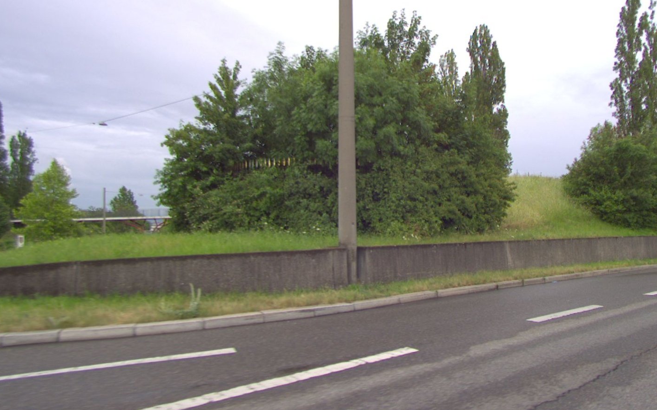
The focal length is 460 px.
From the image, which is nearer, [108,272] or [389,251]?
[108,272]

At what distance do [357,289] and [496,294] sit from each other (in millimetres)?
3751

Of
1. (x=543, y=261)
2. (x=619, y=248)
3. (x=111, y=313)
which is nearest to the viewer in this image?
(x=111, y=313)

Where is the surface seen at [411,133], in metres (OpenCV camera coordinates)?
(3.01, -2.49, 16.63)

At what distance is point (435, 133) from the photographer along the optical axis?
17245 mm

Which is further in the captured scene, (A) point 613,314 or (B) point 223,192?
(B) point 223,192

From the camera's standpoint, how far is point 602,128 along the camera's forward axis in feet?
101

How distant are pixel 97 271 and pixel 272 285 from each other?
11.1 ft

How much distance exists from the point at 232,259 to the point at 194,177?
34.5ft

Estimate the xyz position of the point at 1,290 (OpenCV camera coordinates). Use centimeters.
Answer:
(-634, 161, 955)

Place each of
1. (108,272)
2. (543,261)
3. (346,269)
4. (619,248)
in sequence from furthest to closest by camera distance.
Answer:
(619,248), (543,261), (346,269), (108,272)

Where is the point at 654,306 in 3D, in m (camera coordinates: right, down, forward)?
(6.96, 2.07, 9.20)

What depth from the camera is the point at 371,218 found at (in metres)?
15.7

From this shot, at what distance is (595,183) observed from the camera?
85.3 feet

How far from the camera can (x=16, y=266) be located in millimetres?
9565

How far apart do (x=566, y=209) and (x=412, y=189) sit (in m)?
13.7

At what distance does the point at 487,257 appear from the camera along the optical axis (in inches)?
580

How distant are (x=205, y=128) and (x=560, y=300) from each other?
1462cm

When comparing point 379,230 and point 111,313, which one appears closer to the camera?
point 111,313

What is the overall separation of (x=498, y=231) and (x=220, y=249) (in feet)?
37.5

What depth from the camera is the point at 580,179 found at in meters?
27.4

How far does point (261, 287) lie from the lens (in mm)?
9902

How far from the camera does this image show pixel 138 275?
9.42 metres
